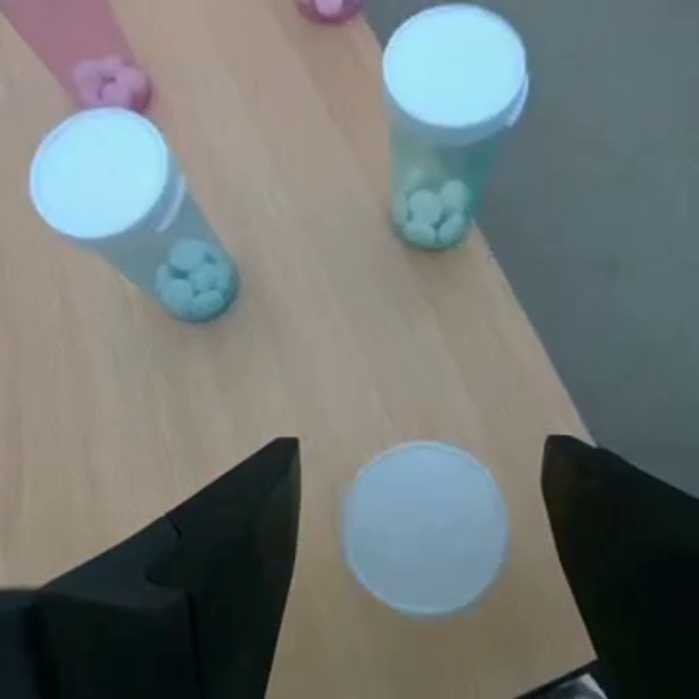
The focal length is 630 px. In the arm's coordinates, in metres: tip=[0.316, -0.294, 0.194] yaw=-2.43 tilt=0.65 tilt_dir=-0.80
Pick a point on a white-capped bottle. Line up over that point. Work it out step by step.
White-capped bottle: pixel (424, 525)
Spot straight below the gripper: (420, 459)
Error right in the image ≈ 0.000 m
Error up in the image ≈ -0.011 m
Image right, in the arm's axes = (cos(yaw), sin(yaw)) = (cos(-2.43), sin(-2.43)) = (-0.757, -0.653)
Image up, in the arm's axes = (-sin(yaw), cos(yaw)) = (0.653, -0.757)
Move = error right × image right + error up × image up = 0.000 × (-0.757, -0.653) + (-0.011) × (0.653, -0.757) = (-0.007, 0.008) m
New position = tip + move = (0.316, -0.294) + (-0.007, 0.008) = (0.309, -0.286) m
Distance to move = √((-0.007)² + 0.008²) = 0.011 m
Lined up before the move (within 0.02 m)? 0.011 < 0.02, so yes
